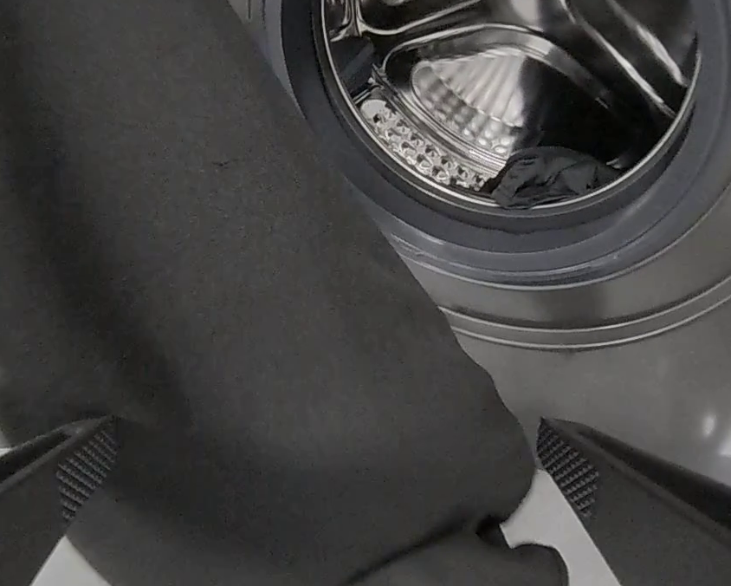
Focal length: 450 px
Q1. Compute the depth of pixel (570, 26) in camera coordinates. Use millimeters.
A1. I'd estimate 428 millimetres.

Q2. Between pixel (469, 113) and pixel (397, 206), which is further from where the shot was taken?
A2. Pixel (469, 113) is farther.

Q3. Please report the distance between the lens and pixel (581, 302). Use millimeters.
A3. 341 millimetres.

Q4. Estimate how far from the lens pixel (699, 395) is. Use millimeters.
A4. Roughly 326 millimetres from the viewpoint.

Q5. I'd like the distance from the camera to pixel (655, 263). Use millimeters.
A5. I'd estimate 286 millimetres.

